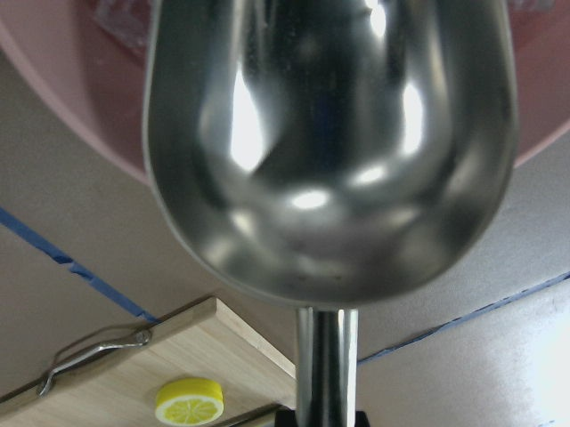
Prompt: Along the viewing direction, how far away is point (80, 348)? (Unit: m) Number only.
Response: 0.334

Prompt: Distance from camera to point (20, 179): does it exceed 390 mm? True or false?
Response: False

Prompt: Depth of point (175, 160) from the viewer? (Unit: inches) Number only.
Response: 4.8

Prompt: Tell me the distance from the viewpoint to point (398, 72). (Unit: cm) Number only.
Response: 12.5

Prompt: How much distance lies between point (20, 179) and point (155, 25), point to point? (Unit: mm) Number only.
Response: 159

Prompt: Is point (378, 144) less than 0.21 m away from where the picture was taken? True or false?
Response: True

